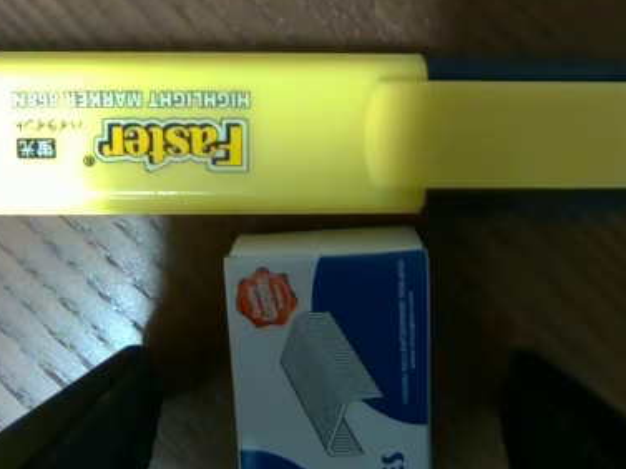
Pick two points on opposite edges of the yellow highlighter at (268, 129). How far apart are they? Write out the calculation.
Actual size ~ 2.3 cm
Edge pixels: (268, 54), (268, 212)
Size in pixels = 212 - 54 = 158 px
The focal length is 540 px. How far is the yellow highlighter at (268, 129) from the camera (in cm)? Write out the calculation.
Distance = focal length * actual size / size in pixels = 540 * 2.3 / 158 = 7.9 cm
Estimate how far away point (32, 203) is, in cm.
8.2
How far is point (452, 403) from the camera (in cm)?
9.7
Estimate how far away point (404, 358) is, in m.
0.081
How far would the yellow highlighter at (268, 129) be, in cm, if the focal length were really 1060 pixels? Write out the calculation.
Distance = focal length * actual size / size in pixels = 1060 * 2.3 / 158 = 15.4 cm
